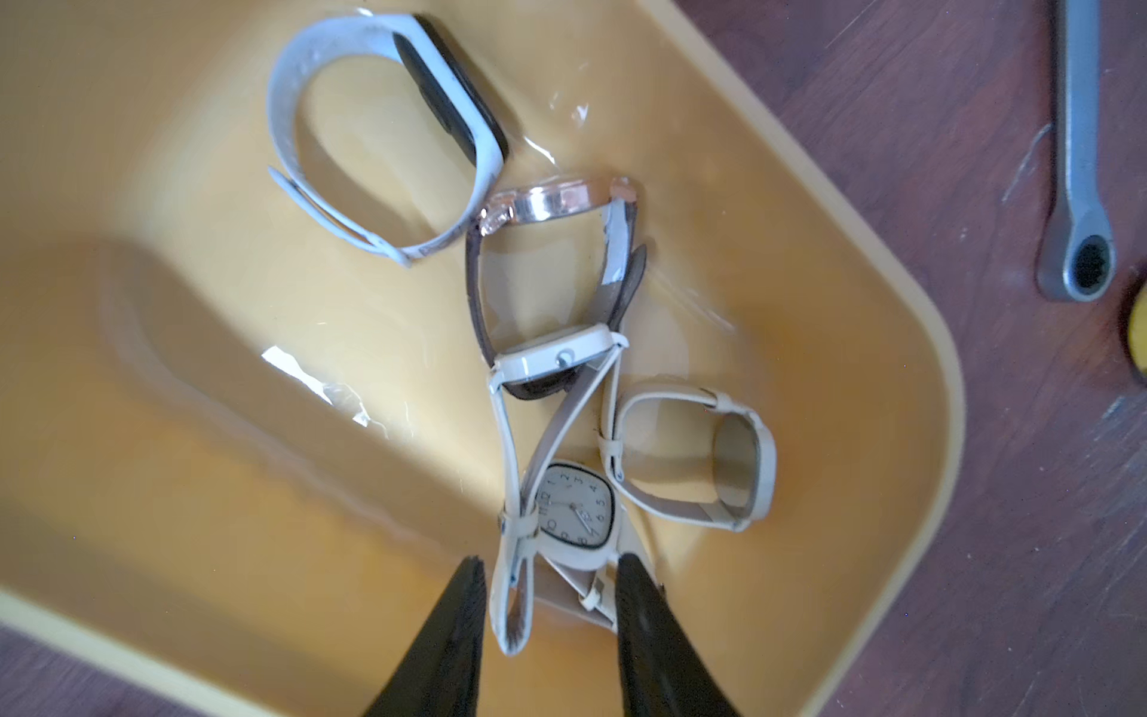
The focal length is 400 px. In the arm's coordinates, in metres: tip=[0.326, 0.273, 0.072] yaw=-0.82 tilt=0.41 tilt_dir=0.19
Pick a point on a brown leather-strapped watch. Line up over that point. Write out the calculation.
Brown leather-strapped watch: pixel (559, 198)
Spot straight below the gripper: (542, 533)
Error right in the image ≈ 0.007 m
Error up in the image ≈ 0.090 m
Image right, in the arm's axes = (cos(yaw), sin(yaw)) = (cos(-0.82), sin(-0.82)) = (0.682, -0.731)
Image up, in the arm's axes = (-sin(yaw), cos(yaw)) = (0.731, 0.682)
Move = error right × image right + error up × image up = 0.007 × (0.682, -0.731) + 0.090 × (0.731, 0.682) = (0.071, 0.056) m
Target = tip + move = (0.326, 0.273) + (0.071, 0.056) = (0.397, 0.329) m
Distance to move = √(0.071² + 0.056²) = 0.090 m
Lined up already (within 0.02 m)? 0.090 ≥ 0.02, so no
